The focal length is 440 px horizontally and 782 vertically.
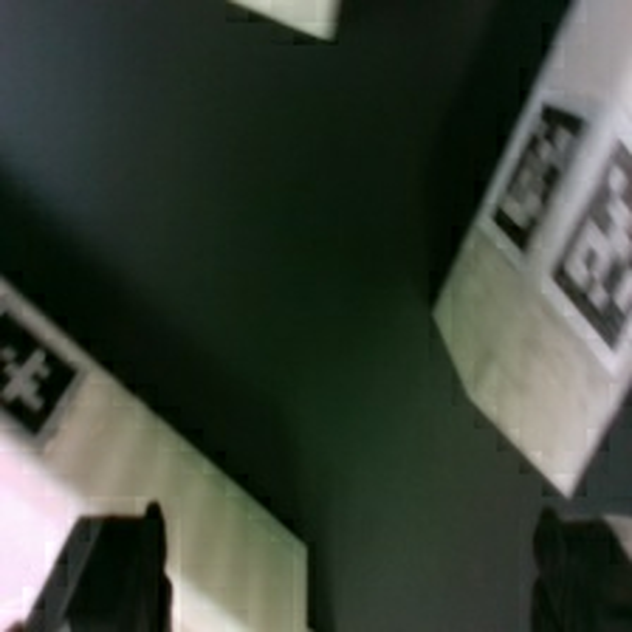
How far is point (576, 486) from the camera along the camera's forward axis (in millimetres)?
141

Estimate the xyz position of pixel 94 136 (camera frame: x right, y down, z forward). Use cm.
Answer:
(-5.8, -2.5, 11.4)

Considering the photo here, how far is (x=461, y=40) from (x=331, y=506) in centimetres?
8.4

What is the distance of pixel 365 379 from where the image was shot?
13.1cm

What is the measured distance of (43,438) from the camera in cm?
10.4

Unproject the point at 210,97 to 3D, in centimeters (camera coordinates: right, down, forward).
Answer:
(-2.8, -3.1, 11.4)

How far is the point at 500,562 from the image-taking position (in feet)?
0.478

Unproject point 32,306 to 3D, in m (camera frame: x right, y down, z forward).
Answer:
(-0.079, -0.001, 0.122)

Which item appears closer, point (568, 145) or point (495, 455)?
point (568, 145)

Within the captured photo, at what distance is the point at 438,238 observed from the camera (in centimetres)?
12.3

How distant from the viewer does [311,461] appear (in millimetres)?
135

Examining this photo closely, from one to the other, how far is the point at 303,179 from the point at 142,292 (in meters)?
0.048

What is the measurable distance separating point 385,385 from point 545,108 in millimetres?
58

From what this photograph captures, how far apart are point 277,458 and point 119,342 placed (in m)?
0.049

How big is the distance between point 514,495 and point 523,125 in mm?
65

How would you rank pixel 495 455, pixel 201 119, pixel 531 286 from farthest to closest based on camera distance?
pixel 495 455 → pixel 201 119 → pixel 531 286

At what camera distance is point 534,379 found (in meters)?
0.099

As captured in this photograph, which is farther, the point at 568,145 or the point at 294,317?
the point at 294,317

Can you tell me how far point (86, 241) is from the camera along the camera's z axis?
11.9cm

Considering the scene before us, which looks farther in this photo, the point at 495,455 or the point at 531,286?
the point at 495,455

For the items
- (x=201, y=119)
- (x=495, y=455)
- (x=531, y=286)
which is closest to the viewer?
(x=531, y=286)

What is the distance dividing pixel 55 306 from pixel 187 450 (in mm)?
42

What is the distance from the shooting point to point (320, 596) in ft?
0.476
